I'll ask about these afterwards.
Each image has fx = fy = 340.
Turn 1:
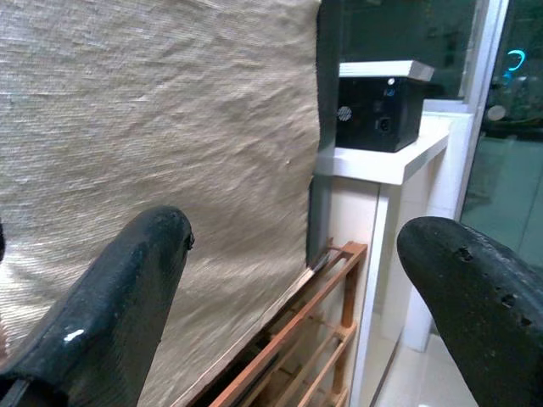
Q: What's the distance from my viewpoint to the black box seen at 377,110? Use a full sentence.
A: The scene depth at the black box seen at 377,110 is 629 mm.
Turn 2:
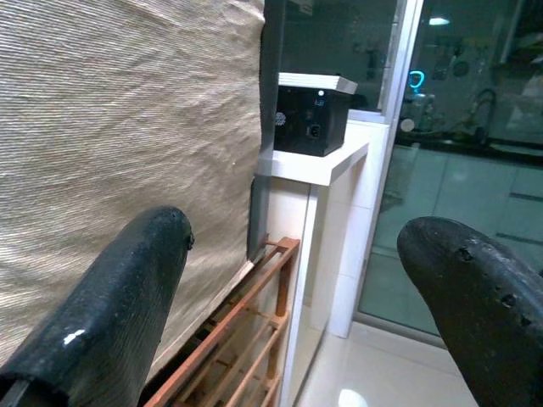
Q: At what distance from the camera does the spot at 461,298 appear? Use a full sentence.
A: The distance from the camera to the spot at 461,298 is 75 mm.
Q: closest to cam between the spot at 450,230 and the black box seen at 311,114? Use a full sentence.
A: Looking at the spot at 450,230 and the black box seen at 311,114, what sits nearer the lens is the spot at 450,230.
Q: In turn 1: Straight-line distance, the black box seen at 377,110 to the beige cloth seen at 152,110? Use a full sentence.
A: Between the black box seen at 377,110 and the beige cloth seen at 152,110, the distance is 507 mm.
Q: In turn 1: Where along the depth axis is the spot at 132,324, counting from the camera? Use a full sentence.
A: The spot at 132,324 lies at roughly 64 mm from the camera.
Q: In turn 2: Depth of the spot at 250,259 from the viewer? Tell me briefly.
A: The depth of the spot at 250,259 is 506 mm.
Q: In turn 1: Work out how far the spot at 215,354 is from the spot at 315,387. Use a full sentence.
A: A string stretched from the spot at 215,354 to the spot at 315,387 would measure 317 mm.
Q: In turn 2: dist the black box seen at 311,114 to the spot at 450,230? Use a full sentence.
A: Measured point to point, the black box seen at 311,114 and the spot at 450,230 are 636 mm apart.
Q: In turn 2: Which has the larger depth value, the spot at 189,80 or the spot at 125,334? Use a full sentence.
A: Measured from the camera, the farther of the spot at 189,80 and the spot at 125,334 is the spot at 189,80.
